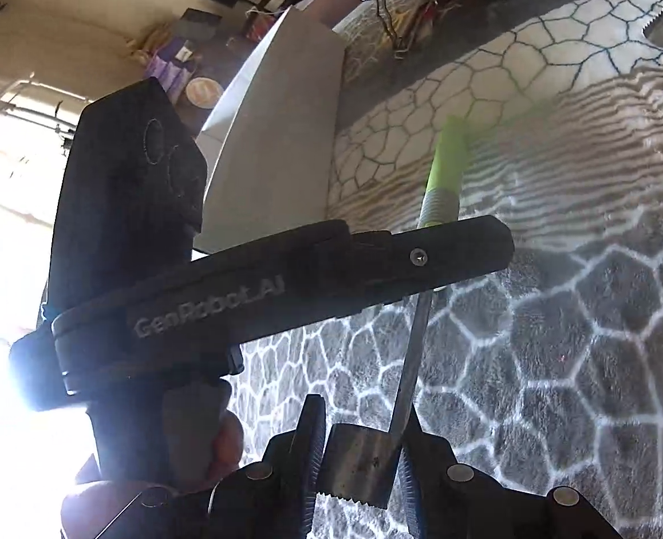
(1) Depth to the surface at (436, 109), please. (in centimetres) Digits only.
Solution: 22.3
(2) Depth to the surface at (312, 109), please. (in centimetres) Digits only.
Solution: 33.1
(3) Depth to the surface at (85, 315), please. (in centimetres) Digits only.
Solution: 7.4
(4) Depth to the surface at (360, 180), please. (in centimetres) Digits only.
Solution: 26.9
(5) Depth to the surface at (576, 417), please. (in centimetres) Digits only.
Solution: 9.2
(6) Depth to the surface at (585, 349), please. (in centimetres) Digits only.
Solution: 10.0
